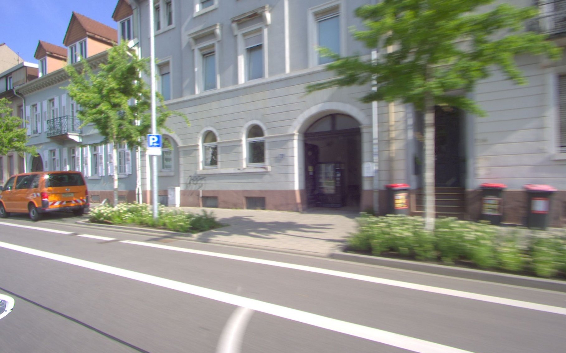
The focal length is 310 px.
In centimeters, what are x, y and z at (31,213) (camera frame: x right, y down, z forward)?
(-1027, 144, 1251)

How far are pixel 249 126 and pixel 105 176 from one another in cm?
1122

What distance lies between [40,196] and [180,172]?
18.4 feet

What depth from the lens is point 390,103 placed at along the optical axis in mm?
5991

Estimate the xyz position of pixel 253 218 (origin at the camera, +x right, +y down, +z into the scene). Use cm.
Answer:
(-104, 146, 1095)

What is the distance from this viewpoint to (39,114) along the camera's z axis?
2370 centimetres

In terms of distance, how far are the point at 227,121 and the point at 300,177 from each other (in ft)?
14.1

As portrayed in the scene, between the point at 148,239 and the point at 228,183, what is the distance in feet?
17.9

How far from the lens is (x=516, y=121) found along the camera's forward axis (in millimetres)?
8333

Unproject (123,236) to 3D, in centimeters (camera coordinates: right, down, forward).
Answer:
(-469, 172, 901)

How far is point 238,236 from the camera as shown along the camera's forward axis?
27.0ft

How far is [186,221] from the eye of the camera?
9347 mm

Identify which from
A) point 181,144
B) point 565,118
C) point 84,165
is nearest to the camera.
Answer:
point 565,118

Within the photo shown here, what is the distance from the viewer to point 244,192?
43.1 feet

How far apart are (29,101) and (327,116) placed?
996 inches

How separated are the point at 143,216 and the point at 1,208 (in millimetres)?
8590

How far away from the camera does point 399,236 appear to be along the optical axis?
5.86 metres

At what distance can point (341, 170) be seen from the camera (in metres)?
12.8

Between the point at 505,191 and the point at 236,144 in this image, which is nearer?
the point at 505,191

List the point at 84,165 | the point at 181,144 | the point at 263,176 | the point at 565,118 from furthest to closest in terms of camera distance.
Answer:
the point at 84,165 → the point at 181,144 → the point at 263,176 → the point at 565,118

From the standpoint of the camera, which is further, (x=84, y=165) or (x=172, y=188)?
(x=84, y=165)

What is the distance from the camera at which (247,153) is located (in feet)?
43.8

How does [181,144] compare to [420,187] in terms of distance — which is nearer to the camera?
[420,187]
